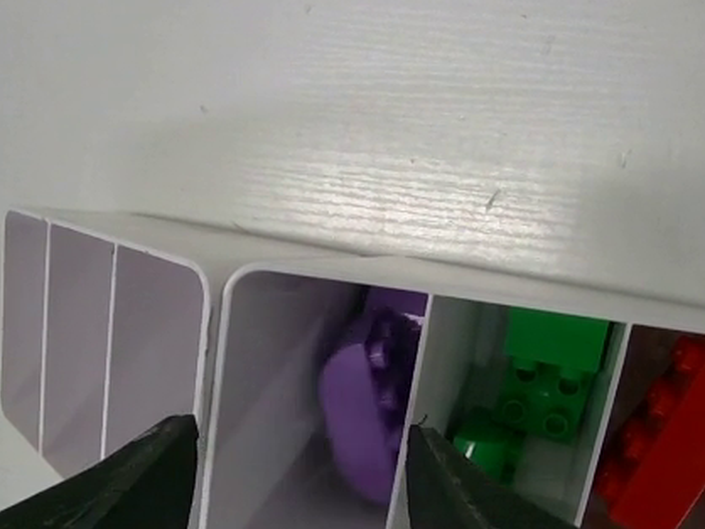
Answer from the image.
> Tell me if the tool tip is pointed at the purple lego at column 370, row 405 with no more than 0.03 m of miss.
No
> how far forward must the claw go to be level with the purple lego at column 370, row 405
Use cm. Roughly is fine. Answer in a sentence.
The remaining forward travel before the fingers are even with the purple lego at column 370, row 405 is 5 cm.
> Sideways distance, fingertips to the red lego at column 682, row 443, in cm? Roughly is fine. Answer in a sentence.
In the left-right direction, the red lego at column 682, row 443 is displaced from the claw by 11 cm to the right.
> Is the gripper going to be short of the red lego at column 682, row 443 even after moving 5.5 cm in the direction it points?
No
